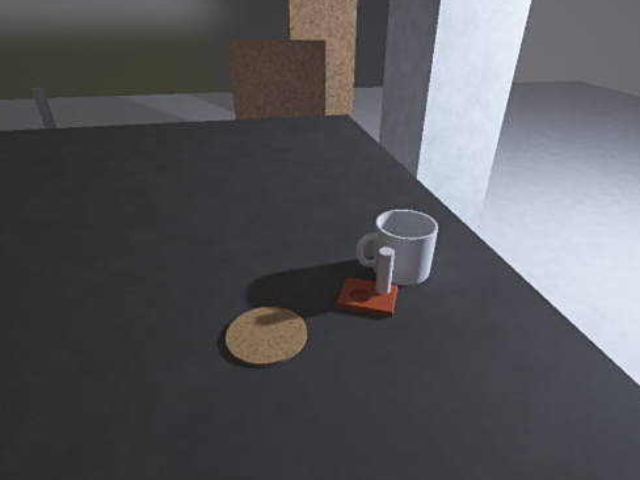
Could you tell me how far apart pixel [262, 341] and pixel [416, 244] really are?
23 centimetres
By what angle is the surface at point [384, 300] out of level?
1°
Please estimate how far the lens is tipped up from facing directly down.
59°
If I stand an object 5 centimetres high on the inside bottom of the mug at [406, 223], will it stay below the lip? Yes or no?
Yes
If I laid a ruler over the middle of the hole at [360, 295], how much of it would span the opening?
3 centimetres
